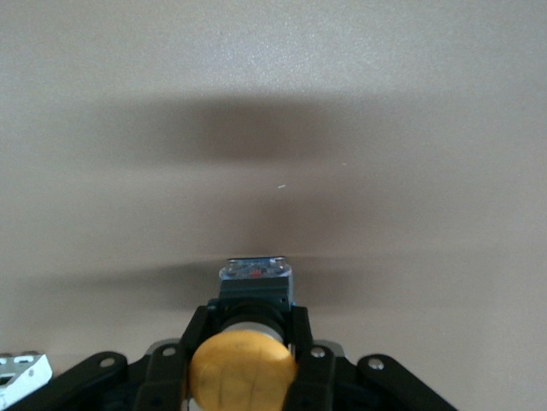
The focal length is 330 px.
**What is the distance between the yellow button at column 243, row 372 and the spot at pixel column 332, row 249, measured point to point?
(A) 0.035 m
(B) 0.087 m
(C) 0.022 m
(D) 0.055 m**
B

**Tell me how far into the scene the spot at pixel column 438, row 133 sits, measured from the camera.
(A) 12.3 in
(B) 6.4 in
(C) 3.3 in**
B

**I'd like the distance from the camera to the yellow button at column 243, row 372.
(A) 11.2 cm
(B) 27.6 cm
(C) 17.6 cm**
A

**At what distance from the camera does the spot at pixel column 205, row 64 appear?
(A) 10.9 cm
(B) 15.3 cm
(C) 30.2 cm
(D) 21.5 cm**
B

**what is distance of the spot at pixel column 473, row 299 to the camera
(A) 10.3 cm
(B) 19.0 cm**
B

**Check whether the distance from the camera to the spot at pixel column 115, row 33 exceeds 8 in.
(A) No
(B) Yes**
A

